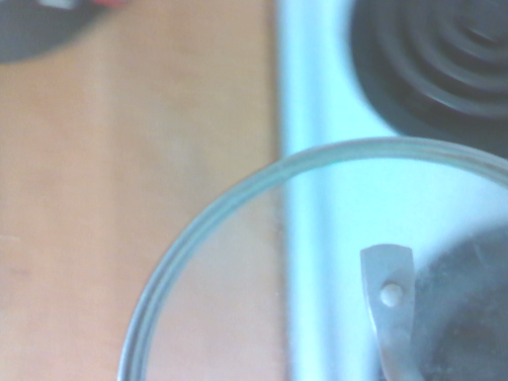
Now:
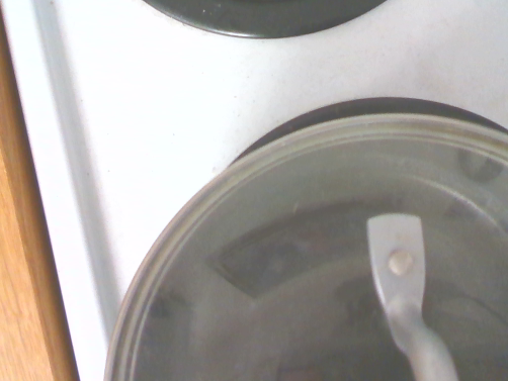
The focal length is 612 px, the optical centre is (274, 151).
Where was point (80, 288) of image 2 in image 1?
[311, 329]
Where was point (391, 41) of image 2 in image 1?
out of view
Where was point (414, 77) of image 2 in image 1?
out of view
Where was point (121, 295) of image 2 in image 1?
[340, 340]
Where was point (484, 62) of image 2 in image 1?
out of view
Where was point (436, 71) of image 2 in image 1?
out of view
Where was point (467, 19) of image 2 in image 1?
out of view
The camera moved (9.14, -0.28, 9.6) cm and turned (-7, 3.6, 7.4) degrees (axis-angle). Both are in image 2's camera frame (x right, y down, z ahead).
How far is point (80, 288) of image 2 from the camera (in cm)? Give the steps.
Match in image 1: (311, 329)
Lens distortion: small
With the camera's turn undone = (311, 329) rotated by (7, -3.6, -7.4) degrees = (289, 247)
Disparity in x = 289 - 80 = 209 px
Pixels from centre = 289 - 274 = 15 px
Depth = (focal length × move right - pixels from centre × move ahead) / disparity = (612 × 9.14 - 15 × 9.6) / 209 = (5593.68 - 144) / 209 = 5449.68 / 209 = 26.1 cm
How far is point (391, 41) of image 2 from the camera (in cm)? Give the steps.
Match in image 1: out of view, so can't triangulate
Depth ≈ 26.6 cm
